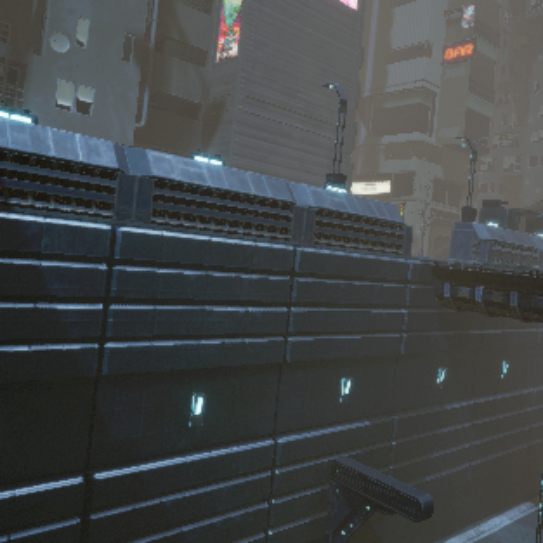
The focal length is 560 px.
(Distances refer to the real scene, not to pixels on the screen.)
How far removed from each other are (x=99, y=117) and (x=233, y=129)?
6727 millimetres

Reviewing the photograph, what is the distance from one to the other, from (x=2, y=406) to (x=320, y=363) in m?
9.85

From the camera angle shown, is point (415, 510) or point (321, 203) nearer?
point (415, 510)

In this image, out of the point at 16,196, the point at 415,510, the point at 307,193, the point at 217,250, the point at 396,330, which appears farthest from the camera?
the point at 396,330

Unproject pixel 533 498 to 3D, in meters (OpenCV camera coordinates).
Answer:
(14.04, 12.08, 30.32)

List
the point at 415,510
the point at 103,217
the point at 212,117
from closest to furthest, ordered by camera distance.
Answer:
the point at 103,217 → the point at 415,510 → the point at 212,117

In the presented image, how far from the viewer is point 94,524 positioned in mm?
13753

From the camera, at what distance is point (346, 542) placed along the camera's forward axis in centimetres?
1895

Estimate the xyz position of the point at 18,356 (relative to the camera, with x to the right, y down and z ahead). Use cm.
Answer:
(-547, 180, 1218)

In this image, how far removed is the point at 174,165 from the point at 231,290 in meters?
3.82

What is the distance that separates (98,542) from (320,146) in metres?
24.8

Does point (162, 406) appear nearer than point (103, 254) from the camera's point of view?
No

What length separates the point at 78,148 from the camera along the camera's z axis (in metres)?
13.3

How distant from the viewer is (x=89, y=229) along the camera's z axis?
508 inches

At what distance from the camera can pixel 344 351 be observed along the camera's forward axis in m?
19.2

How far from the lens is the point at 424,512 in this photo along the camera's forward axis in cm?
1653

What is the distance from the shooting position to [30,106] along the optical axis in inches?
929

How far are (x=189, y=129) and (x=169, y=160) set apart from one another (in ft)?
53.4

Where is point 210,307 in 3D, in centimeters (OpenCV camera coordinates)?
(-167, 96, 1540)

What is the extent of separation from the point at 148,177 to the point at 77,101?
13.3 meters

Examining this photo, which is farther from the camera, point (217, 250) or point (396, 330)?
point (396, 330)

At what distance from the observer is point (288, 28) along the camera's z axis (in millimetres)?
30596

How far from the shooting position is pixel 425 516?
1663cm
